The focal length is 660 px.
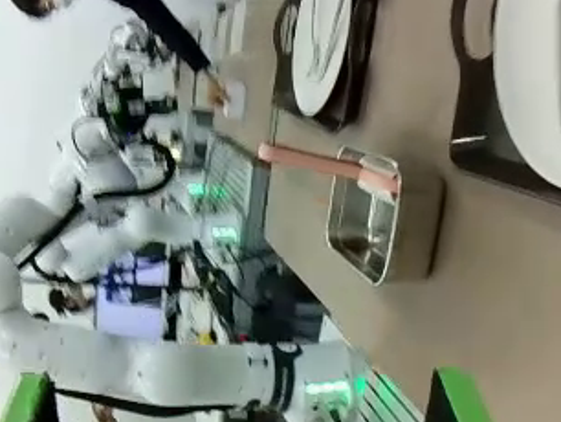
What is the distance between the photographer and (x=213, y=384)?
110.7 centimetres

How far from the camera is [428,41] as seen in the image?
70.8 cm

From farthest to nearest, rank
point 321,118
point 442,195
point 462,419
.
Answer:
point 321,118, point 442,195, point 462,419

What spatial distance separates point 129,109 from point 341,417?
715 mm

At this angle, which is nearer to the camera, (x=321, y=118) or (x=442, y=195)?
(x=442, y=195)

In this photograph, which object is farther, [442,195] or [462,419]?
[442,195]

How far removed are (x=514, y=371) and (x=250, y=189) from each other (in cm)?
178.7

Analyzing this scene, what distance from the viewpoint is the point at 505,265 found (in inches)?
21.34

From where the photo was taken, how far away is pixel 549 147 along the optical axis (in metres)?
0.47

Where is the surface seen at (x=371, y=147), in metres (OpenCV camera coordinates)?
(0.116, -0.081, 0.844)

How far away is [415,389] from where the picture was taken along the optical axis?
2.202 ft

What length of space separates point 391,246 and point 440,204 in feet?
0.23

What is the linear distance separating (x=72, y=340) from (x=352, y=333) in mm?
517

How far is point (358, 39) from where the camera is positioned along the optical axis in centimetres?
88.3

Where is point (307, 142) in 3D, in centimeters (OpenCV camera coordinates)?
(4.5, -11.5, 110.7)

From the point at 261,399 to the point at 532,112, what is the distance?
797 mm

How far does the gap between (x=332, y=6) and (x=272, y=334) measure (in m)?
1.51

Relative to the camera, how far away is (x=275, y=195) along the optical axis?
1254 millimetres

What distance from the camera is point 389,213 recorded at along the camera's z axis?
30.32 inches

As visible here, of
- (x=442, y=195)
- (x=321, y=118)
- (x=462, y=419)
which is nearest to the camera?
(x=462, y=419)

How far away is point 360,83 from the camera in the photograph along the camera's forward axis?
885 millimetres

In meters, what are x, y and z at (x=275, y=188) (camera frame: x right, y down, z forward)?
(-0.009, -0.043, 1.259)
